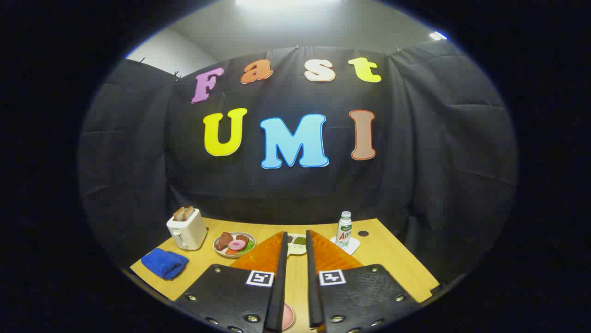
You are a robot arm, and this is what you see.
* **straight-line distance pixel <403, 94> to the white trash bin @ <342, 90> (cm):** Not in view
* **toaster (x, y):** <187, 229>
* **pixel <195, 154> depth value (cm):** 80.0
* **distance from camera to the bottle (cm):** 51.4
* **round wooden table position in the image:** Not visible
